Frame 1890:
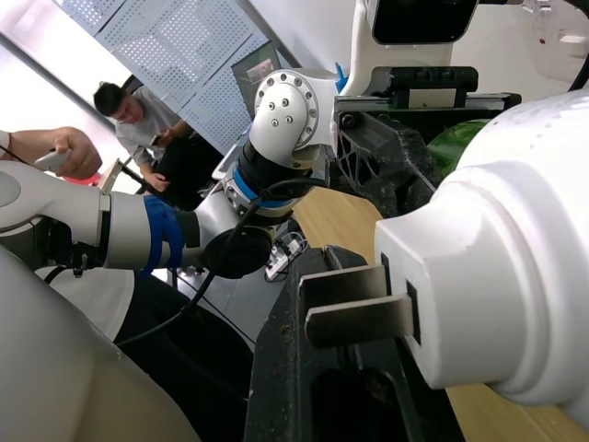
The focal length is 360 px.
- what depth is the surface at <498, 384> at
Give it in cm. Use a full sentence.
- The camera is separated from the surface at <498, 384> by 6.4 cm.
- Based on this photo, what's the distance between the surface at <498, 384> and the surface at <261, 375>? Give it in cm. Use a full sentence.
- distance from the surface at <498, 384> to the surface at <261, 375> is roughly 4.3 cm
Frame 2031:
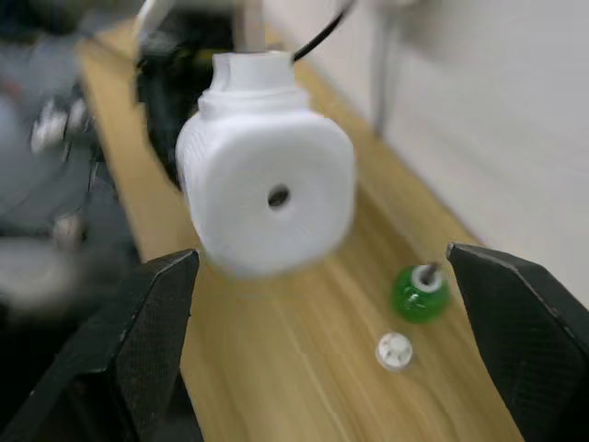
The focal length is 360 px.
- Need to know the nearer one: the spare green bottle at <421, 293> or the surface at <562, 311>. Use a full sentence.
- Of the surface at <562, 311> and the spare green bottle at <421, 293>, the one nearer the lens is the surface at <562, 311>.
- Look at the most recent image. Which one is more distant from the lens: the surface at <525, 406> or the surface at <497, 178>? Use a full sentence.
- Of the pair the surface at <525, 406> and the surface at <497, 178>, the one farther out is the surface at <497, 178>.
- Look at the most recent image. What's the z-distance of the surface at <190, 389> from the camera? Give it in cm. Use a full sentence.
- Measured from the camera, the surface at <190, 389> is 30.2 cm away.
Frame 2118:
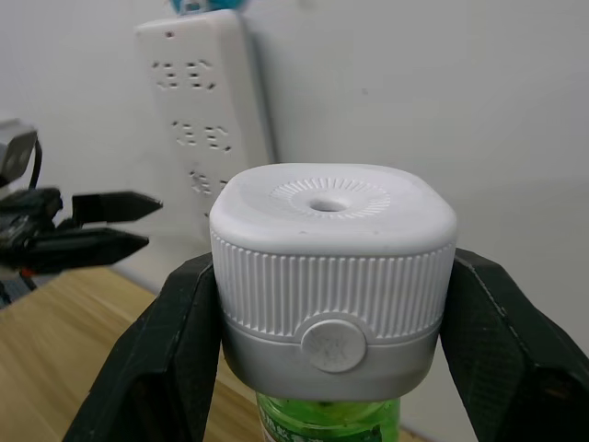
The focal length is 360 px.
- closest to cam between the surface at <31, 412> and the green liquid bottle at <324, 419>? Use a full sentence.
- Depth-wise, of the surface at <31, 412> and the green liquid bottle at <324, 419>, the nearer is the green liquid bottle at <324, 419>.
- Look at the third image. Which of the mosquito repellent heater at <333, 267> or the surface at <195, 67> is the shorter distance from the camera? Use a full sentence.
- Of the mosquito repellent heater at <333, 267> and the surface at <195, 67>, the lower depth value goes to the mosquito repellent heater at <333, 267>.
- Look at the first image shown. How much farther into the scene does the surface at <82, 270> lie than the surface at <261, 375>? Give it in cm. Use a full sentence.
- The additional distance from the camera to the surface at <82, 270>, beyond the surface at <261, 375>, is 22.9 cm.
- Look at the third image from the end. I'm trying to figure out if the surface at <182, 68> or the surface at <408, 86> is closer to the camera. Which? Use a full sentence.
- When the surface at <182, 68> and the surface at <408, 86> are compared by distance to the camera, the closer is the surface at <408, 86>.
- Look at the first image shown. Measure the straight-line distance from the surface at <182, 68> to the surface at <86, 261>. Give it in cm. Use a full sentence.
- Taking depth into account, the surface at <182, 68> and the surface at <86, 261> are 122.2 cm apart.
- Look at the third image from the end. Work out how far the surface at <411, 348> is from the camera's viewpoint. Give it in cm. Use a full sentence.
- The surface at <411, 348> appears at a camera distance of 6.5 cm.
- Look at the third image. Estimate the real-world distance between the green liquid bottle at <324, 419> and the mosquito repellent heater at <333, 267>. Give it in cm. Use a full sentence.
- The straight-line distance between the green liquid bottle at <324, 419> and the mosquito repellent heater at <333, 267> is 4.0 cm.
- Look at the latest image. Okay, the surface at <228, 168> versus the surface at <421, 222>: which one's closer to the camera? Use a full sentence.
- Of the two, the surface at <228, 168> and the surface at <421, 222>, the one nearest the camera is the surface at <421, 222>.
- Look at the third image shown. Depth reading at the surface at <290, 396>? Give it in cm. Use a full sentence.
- The camera's distance to the surface at <290, 396> comes out to 7.7 cm.
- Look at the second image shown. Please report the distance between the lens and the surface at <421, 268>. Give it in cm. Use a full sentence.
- The distance between the lens and the surface at <421, 268> is 28.2 cm.
